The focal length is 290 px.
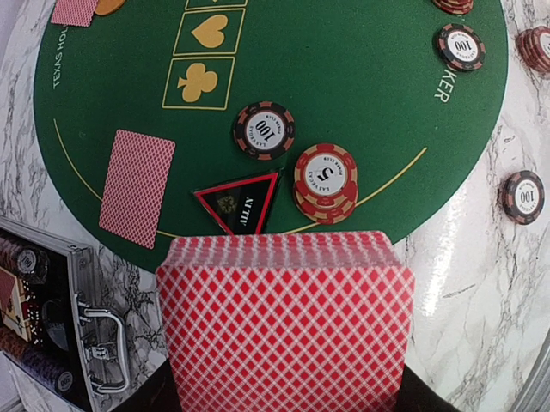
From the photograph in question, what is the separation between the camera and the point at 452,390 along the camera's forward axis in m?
0.195

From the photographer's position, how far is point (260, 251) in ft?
0.231

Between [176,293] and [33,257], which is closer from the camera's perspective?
[176,293]

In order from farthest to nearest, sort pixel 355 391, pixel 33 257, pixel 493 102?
pixel 33 257 → pixel 493 102 → pixel 355 391

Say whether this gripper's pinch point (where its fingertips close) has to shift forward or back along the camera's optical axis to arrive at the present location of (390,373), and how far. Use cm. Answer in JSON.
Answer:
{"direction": "back", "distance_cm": 3.0}

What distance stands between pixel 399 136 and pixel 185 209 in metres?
0.164

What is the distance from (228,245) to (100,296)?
0.242 m

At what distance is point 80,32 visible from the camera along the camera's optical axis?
0.216 meters

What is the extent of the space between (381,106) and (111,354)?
1.078ft

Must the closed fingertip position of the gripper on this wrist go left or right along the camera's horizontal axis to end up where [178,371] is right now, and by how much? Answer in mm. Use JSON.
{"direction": "left", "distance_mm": 29}

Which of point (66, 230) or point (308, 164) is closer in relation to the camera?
point (308, 164)

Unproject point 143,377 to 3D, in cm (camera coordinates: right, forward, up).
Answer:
(-14.0, 24.0, -16.9)

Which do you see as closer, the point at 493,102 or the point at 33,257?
the point at 493,102

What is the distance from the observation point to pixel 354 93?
18.5 centimetres

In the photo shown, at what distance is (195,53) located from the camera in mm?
199

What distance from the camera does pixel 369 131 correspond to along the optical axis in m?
0.186

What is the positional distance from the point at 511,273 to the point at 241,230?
0.711 ft

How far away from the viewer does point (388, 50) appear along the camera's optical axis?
0.582 feet

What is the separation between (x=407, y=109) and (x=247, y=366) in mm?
186

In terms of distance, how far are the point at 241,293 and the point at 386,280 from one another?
33 millimetres

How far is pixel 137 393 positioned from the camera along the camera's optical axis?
0.196ft

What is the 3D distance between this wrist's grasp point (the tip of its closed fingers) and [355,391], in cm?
3.5

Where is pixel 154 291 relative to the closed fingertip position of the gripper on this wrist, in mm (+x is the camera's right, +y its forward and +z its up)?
(-109, 133, -15)

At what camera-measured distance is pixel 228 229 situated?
0.645ft

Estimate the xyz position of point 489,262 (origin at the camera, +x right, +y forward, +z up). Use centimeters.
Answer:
(16.1, 18.2, -3.9)

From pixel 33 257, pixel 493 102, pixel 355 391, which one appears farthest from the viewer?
pixel 33 257

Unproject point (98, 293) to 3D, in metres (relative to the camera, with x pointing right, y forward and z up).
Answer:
(-0.177, 0.237, -0.079)
